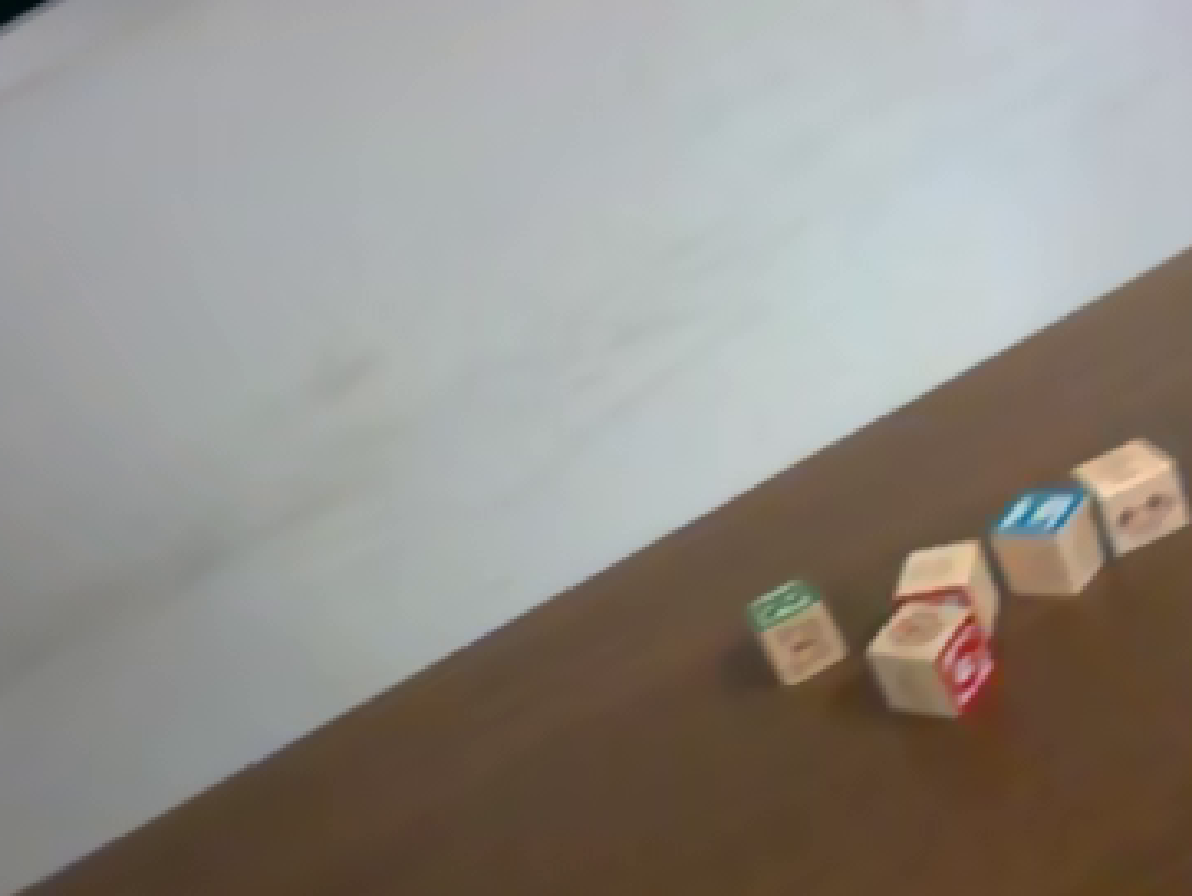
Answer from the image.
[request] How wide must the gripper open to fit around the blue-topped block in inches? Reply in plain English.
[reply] 1.7 inches wide.
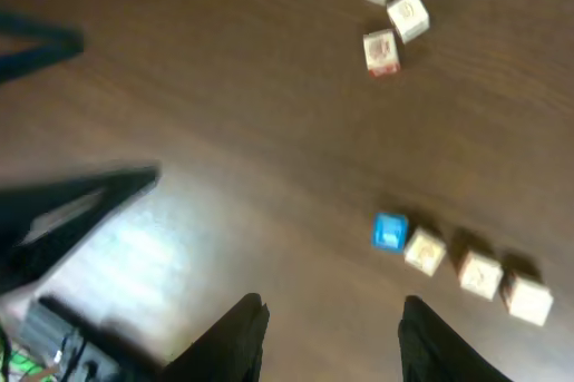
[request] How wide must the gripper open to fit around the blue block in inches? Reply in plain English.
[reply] 1.3 inches wide.
